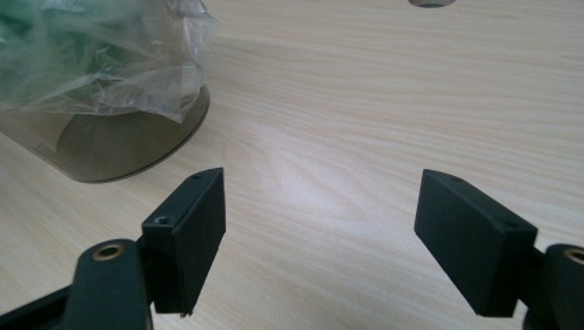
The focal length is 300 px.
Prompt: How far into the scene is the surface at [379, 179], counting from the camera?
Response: 19.0 centimeters

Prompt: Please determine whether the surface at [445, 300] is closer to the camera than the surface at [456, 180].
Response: no

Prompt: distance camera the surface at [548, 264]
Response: 6.2 centimeters

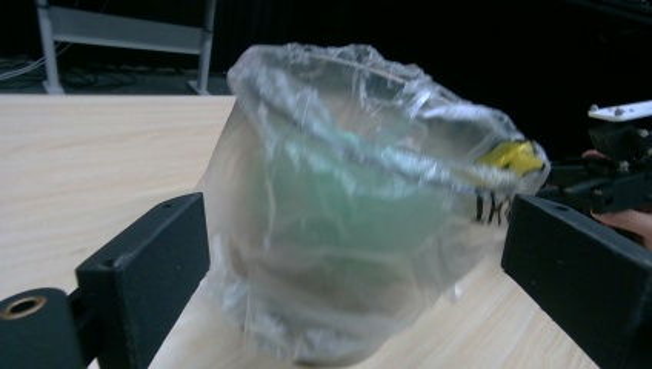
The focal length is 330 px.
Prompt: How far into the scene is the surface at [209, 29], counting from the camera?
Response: 192.5 centimeters

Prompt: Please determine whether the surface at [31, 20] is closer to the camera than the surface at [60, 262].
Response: no

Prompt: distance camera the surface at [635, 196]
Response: 29.9 centimeters

